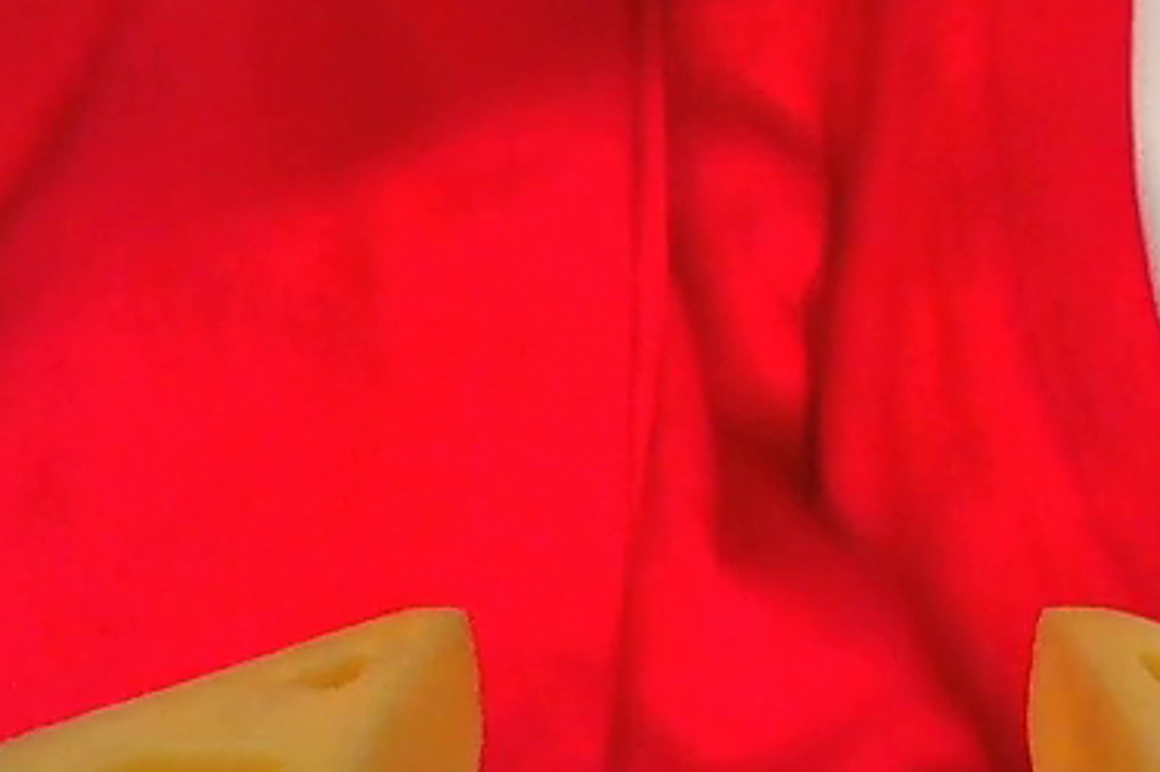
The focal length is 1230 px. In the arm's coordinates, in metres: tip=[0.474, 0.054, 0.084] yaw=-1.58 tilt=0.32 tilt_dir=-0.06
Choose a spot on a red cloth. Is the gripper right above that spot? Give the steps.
Red cloth: pixel (441, 23)
Going straight down, the gripper lands at: (742, 406)
Error right in the image ≈ -0.037 m
Error up in the image ≈ 0.051 m
Image right, in the arm's axes = (cos(yaw), sin(yaw)) = (cos(-1.58), sin(-1.58)) = (-0.009, -1.000)
Image up, in the arm's axes = (-sin(yaw), cos(yaw)) = (1.000, -0.009)
Move = error right · image right + error up · image up = -0.037 · (-0.009, -1.000) + 0.051 · (1.000, -0.009) = (0.051, 0.037) m
New position = tip + move = (0.474, 0.054) + (0.051, 0.037) = (0.525, 0.091) m
Length of the move = √(0.051² + 0.037²) = 0.063 m
Lined up (within 0.02 m)? 0.063 ≥ 0.02, so no
